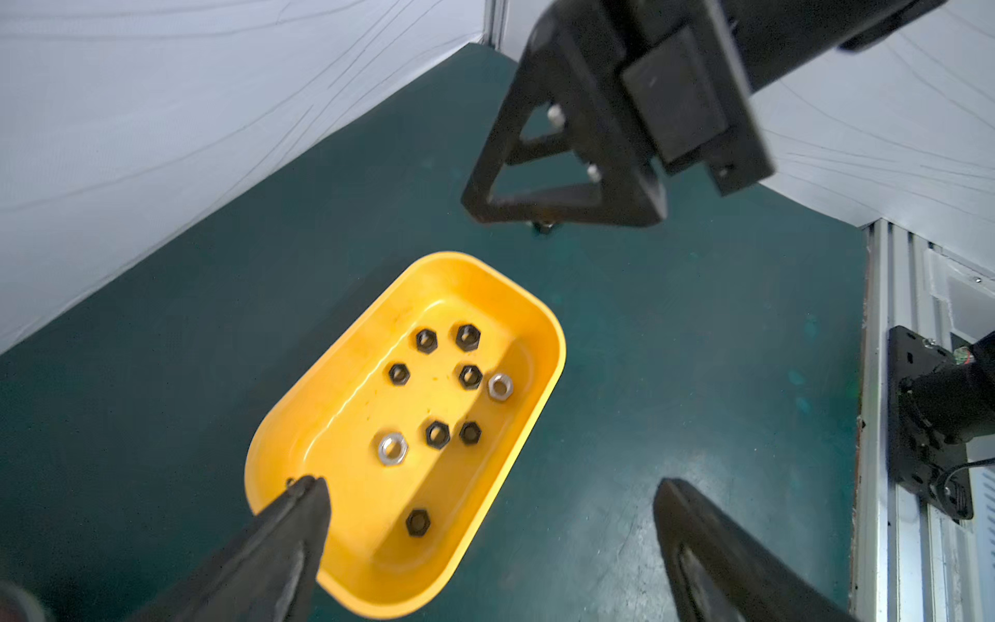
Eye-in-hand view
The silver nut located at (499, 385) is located 24.6 centimeters from the end effector's fingertips.
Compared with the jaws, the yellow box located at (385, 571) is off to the left.
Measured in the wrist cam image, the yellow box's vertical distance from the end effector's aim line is 19.7 centimeters down.
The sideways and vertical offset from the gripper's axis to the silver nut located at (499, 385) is 0.7 centimeters right and 13.4 centimeters down.
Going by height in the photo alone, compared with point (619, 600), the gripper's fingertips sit higher.
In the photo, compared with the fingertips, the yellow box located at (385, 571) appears lower.
